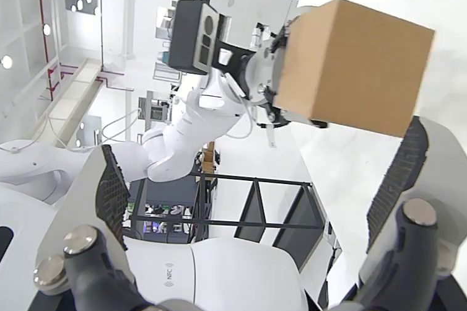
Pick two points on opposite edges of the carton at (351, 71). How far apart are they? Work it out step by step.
Actual span ≈ 8.2 cm
Edges: (337, 124), (368, 8)
Apparent span = √((368 − 337)² + (124 − 8)²) = 120 px
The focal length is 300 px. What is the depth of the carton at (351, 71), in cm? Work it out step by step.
Distance = focal length × actual span ÷ apparent span = 300 × 8.2 ÷ 120 = 20.5 cm
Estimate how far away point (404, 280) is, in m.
0.06
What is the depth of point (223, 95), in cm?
40.9
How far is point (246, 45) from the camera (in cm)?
106.0
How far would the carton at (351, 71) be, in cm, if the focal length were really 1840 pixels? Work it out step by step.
Distance = focal length × actual span ÷ apparent span = 1840 × 8.2 ÷ 120 = 125.7 cm
